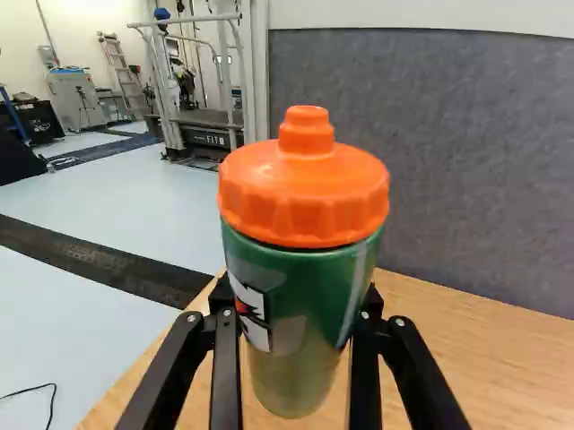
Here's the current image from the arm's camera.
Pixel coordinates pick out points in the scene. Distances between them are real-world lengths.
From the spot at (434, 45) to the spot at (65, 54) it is 656.6 centimeters.
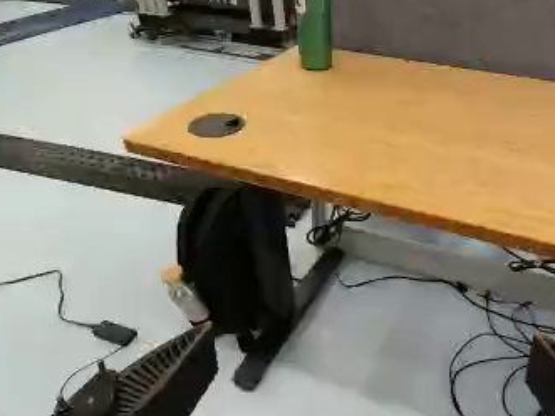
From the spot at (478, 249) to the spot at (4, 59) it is 388.1 centimeters.
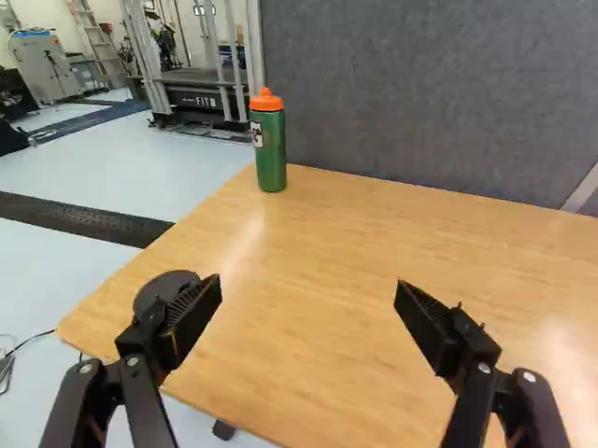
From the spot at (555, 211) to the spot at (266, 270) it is 73.8 centimeters.
